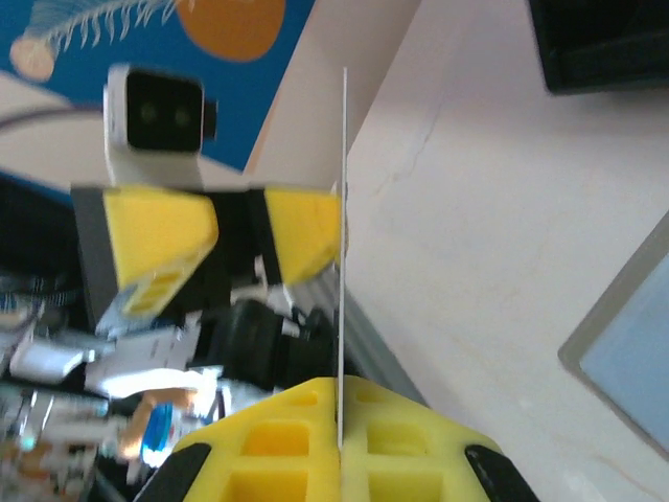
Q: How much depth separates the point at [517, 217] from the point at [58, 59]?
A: ~24cm
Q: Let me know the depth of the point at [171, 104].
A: ~21cm
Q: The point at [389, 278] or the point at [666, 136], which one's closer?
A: The point at [666, 136]
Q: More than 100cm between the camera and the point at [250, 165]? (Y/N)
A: N
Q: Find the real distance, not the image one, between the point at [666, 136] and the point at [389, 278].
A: ~25cm
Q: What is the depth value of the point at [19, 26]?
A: ~51cm
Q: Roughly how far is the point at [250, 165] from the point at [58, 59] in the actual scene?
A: ~29cm
